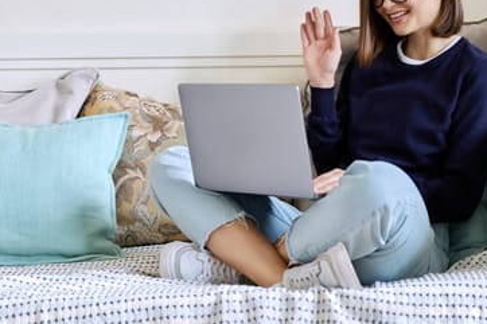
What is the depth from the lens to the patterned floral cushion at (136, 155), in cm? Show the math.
Edges: (101, 83), (128, 246)
Real size parallel to the image plane ≈ 32.5 cm
Apparent size = √((128 - 101)² + (246 - 83)²) = 165 px
Focal length ≈ 830 px
Depth = focal length × real size / apparent size = 830 × 32.5 / 165 = 163.5 cm
